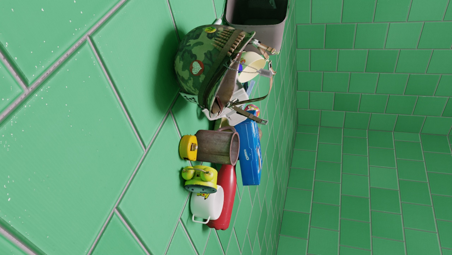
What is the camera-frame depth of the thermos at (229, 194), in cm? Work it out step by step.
Edge pixels: (231, 165), (216, 229)
Real span across the view ≈ 20.0 cm
Span in the image = √((231 - 216)² + (229 - 165)²) = 66 px
Focal length ≈ 320 px
Depth = focal length × real span / span in the image = 320 × 20.0 / 66 = 97.0 cm
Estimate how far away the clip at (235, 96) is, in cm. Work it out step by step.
Edge pixels: (208, 119), (244, 89)
Real span across the view ≈ 12.7 cm
Span in the image = √((244 - 208)² + (119 - 89)²) = 47 px
Depth = focal length × real span / span in the image = 320 × 12.7 / 47 = 86.5 cm
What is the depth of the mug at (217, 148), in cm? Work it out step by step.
Edge pixels: (197, 146), (239, 146)
Real span across the view ≈ 11.5 cm
Span in the image = 239 - 197 = 42 px
Depth = focal length × real span / span in the image = 320 × 11.5 / 42 = 87.6 cm
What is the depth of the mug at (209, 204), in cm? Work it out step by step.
Edge pixels: (217, 185), (216, 219)
Real span across the view ≈ 9.2 cm
Span in the image = √((217 - 216)² + (219 - 185)²) = 34 px
Depth = focal length × real span / span in the image = 320 × 9.2 / 34 = 86.6 cm
